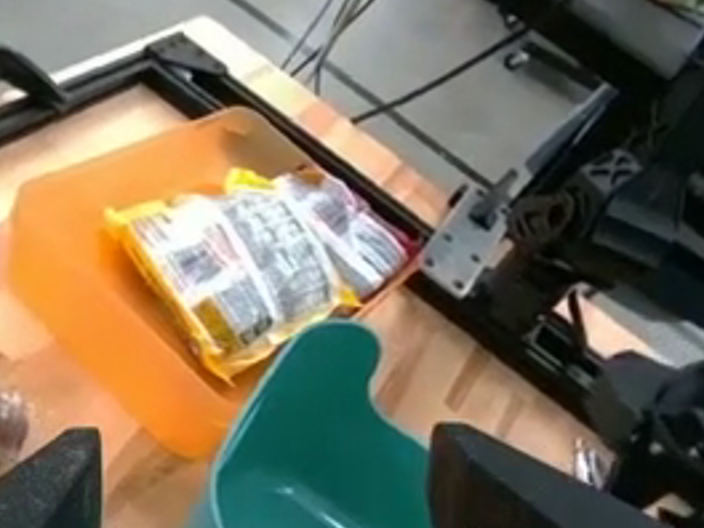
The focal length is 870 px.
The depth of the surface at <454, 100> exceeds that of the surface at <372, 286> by 2708 mm.
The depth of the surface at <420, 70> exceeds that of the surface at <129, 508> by 2879 mm.
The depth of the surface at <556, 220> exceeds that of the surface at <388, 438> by 188 mm.
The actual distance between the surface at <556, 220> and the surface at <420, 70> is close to 2733 mm.
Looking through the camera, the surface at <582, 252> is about 662 mm away.
